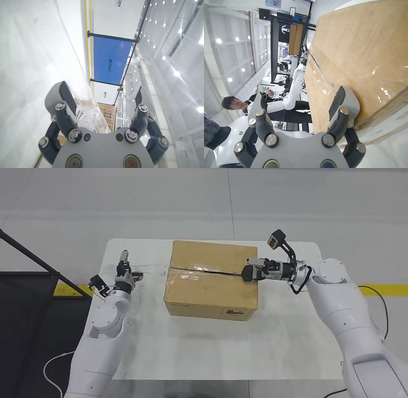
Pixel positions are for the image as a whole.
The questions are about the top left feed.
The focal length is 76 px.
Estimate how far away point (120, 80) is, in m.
2.604
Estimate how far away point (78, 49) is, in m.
1.468
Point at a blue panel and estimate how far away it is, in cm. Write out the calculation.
Location: (103, 52)
Opposite edges: (94, 58), (125, 63)
Apparent size = sqrt((125 - 94)^2 + (63 - 58)^2) = 31 px
True size ≈ 89.2 cm
Distance = focal length * true size / apparent size = 76 * 89.2 / 31 = 218.7 cm
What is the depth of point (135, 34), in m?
1.601
